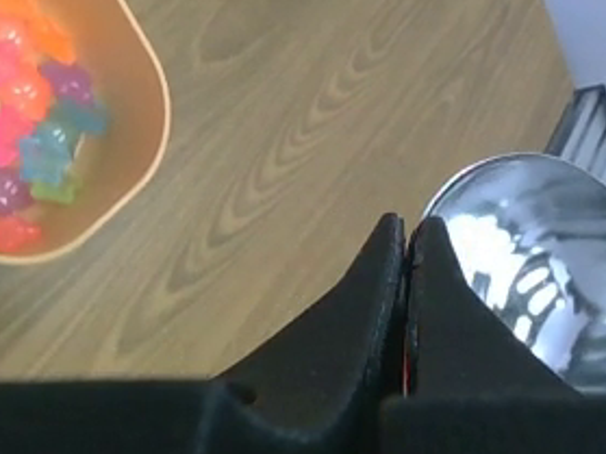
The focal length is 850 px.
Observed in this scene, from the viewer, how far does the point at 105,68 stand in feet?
1.122

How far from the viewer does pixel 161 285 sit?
390 mm

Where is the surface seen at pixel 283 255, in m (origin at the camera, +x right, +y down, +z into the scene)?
(-0.009, 0.014, 0.448)

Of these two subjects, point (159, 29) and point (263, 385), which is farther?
point (159, 29)

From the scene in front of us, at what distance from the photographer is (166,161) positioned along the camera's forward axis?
0.391m

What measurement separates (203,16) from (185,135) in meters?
0.059

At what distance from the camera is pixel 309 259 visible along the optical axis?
463 millimetres

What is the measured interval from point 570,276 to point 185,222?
0.224m

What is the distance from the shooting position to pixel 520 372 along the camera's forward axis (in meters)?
0.081

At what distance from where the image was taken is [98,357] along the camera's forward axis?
366mm

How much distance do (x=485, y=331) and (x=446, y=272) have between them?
0.85 inches

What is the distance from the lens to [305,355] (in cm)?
8.8

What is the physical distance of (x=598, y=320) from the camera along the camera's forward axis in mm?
215

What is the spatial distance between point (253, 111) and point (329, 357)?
35.4 centimetres

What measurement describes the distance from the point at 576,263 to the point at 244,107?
0.249 metres

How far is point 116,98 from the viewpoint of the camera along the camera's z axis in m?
0.346

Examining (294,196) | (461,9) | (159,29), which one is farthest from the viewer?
(461,9)

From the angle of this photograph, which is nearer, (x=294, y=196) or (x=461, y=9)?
(x=294, y=196)

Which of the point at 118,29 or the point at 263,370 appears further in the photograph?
the point at 118,29

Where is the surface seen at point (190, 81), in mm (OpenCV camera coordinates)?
(-51, -68, 402)

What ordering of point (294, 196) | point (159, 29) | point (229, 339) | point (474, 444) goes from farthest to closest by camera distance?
1. point (294, 196)
2. point (229, 339)
3. point (159, 29)
4. point (474, 444)

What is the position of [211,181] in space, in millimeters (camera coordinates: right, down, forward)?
(-42, -22, 412)
